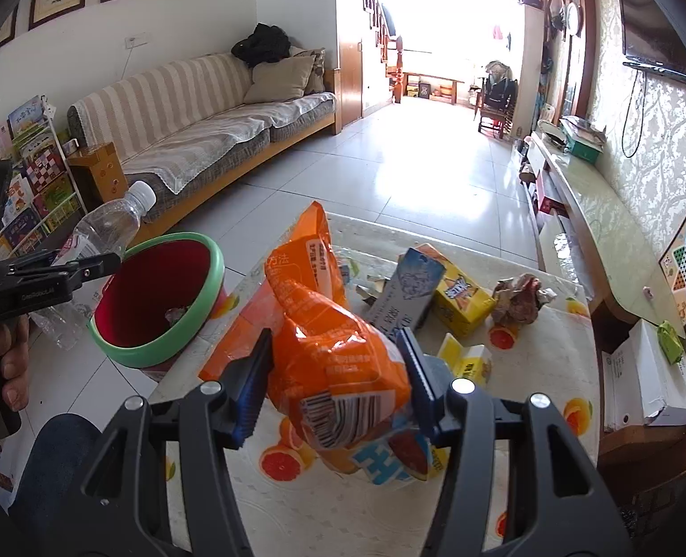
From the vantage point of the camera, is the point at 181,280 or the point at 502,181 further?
the point at 502,181

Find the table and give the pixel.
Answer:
[540, 386]

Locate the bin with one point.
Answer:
(160, 297)

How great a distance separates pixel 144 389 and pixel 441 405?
35.93 inches

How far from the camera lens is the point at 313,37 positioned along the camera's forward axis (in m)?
1.563

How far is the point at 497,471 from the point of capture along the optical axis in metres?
0.189

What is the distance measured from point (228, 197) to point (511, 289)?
1451 mm

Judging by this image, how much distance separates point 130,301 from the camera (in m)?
0.385

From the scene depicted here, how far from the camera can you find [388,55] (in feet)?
8.711

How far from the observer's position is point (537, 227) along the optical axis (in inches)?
42.04

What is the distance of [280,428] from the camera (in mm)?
235

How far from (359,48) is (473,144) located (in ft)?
4.630

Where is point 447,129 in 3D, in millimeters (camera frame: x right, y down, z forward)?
(1089, -1517, 2368)

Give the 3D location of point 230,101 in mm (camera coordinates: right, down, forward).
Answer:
(-798, -1248, 1524)

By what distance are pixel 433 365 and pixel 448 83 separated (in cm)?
487.1

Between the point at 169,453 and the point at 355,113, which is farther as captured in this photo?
the point at 355,113

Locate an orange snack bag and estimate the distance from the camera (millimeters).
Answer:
(334, 342), 86 millimeters

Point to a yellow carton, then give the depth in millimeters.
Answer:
[462,297], 300 millimeters

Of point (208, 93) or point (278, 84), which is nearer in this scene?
point (208, 93)

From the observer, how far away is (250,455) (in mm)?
213

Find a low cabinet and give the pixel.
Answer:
(607,217)

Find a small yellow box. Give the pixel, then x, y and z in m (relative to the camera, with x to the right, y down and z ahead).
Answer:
(468,360), at (0.128, 0.084, 0.251)

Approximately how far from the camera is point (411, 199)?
1357mm
